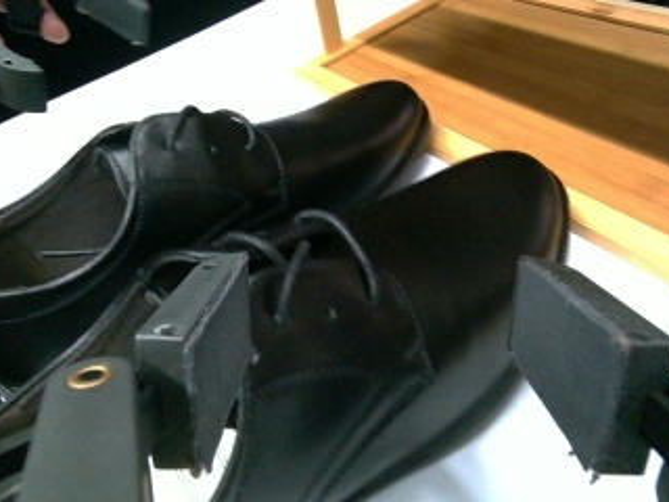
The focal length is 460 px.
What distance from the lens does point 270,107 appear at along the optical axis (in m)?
0.388

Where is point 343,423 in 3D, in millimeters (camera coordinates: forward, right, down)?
(140, 3, 53)

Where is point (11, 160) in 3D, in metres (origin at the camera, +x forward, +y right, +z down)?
(0.435, -0.311, -0.088)

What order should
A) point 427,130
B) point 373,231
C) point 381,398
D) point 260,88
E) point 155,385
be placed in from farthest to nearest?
1. point 260,88
2. point 427,130
3. point 373,231
4. point 381,398
5. point 155,385

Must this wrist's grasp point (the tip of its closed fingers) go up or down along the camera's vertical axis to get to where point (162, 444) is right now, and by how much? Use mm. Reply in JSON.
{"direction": "down", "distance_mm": 22}

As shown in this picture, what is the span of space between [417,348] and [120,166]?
148 mm

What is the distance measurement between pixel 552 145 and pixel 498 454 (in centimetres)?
19.8

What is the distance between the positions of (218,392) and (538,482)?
157 mm

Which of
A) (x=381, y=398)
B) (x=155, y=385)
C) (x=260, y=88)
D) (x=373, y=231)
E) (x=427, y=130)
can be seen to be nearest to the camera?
(x=155, y=385)

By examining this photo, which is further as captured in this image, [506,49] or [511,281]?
[506,49]

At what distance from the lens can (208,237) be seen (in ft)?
0.670

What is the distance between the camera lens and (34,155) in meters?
0.431

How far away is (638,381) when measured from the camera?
6.6cm

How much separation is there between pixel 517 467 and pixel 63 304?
194 millimetres

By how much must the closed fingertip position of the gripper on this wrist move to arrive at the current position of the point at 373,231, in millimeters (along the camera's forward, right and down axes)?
(77, 7, -15)

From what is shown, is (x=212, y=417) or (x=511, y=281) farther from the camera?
(x=511, y=281)

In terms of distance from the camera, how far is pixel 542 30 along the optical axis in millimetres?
379

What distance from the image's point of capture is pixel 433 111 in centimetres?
33.7

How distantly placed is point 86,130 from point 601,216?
17.35 inches

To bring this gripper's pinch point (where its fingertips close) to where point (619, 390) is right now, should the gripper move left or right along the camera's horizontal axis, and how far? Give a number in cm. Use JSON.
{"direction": "right", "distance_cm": 3.4}

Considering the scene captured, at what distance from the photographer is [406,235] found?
0.618 feet

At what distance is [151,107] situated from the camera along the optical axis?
0.440 metres

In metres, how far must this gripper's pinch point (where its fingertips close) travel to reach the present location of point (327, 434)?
0.056

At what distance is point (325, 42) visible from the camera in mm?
413

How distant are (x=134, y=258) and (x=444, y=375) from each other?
5.22 inches

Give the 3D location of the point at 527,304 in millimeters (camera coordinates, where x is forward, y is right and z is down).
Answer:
(92, 39, 11)

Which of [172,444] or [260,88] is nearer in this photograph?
[172,444]
